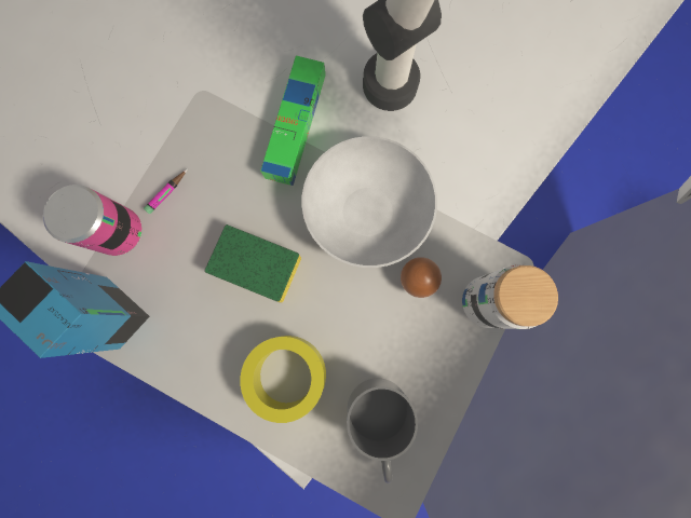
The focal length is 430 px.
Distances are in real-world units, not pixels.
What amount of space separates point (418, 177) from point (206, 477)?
1315 mm

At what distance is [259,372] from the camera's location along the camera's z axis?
1.991 feet

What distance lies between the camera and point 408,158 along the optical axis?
60.7 centimetres

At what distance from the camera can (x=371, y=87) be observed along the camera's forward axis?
639mm

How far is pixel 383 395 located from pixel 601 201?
1381 millimetres

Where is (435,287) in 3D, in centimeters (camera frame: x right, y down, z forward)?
(12.2, 3.9, 58.4)

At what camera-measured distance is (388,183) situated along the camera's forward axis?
646 mm

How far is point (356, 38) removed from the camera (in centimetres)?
69.0

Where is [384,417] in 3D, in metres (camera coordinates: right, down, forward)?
(0.055, 0.219, 0.600)

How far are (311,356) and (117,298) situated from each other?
0.901 feet

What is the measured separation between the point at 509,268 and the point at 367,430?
0.959ft

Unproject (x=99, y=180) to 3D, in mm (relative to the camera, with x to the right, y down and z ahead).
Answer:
(-369, -118, 658)

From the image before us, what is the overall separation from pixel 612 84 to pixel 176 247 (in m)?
0.718

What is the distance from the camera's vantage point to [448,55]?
0.684 metres

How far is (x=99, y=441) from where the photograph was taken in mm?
1469

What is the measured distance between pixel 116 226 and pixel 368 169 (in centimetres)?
35.4

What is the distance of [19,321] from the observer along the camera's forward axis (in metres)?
0.466

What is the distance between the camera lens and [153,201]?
63.9 cm
